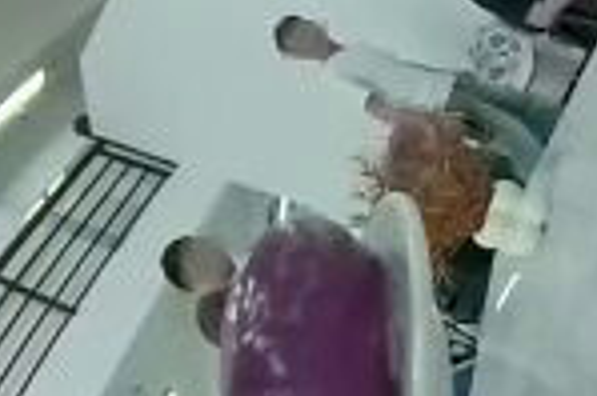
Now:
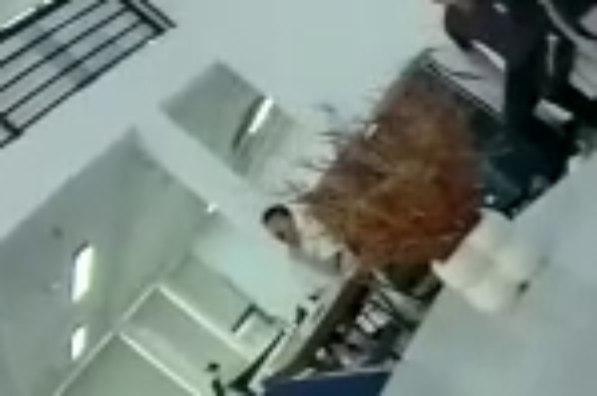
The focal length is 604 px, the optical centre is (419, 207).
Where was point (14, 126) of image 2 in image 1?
[67, 306]
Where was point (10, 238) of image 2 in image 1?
out of view
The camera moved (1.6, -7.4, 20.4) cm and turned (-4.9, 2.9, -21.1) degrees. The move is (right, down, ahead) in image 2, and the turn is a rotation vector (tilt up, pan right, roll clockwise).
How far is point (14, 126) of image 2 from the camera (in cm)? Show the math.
Same point in image 1: (67, 306)
Lens distortion: too large to triangulate
Estimated depth ≈ 400.1 cm
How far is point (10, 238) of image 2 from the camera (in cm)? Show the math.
Same point in image 1: out of view, so can't triangulate
Estimated depth ≈ 362.8 cm
